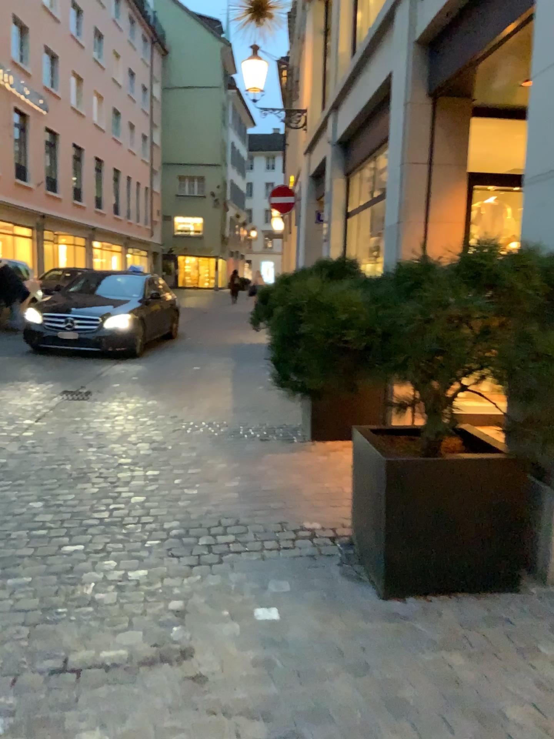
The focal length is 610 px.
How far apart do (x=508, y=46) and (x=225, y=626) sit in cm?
357

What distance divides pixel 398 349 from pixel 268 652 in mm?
1162

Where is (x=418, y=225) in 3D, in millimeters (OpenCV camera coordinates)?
(1124, -1073, 4828)

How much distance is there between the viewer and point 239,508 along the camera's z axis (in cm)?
348

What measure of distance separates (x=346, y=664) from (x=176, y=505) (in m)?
1.67

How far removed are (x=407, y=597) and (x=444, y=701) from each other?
0.61 metres

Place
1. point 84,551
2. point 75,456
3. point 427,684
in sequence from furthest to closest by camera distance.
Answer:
1. point 75,456
2. point 84,551
3. point 427,684

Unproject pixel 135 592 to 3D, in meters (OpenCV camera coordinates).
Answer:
(-0.58, 0.95, 2.53)

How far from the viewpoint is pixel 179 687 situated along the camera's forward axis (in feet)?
6.37

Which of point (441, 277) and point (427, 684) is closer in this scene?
point (427, 684)

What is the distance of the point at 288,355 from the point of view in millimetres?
2666

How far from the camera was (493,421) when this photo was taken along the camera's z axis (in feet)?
8.20

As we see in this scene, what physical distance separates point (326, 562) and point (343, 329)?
3.89 ft

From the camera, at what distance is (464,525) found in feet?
8.22

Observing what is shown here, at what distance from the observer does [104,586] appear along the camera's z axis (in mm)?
2574

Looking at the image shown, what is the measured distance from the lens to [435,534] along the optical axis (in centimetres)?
250

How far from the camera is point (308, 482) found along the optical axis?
393 cm

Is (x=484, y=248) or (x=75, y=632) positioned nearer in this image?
(x=75, y=632)

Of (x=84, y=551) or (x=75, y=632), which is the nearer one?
(x=75, y=632)

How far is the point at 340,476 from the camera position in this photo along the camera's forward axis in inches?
160

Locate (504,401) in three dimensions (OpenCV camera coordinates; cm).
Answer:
(90, 16, 240)

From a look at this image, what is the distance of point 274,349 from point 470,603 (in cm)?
133

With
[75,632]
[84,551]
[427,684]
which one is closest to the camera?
[427,684]
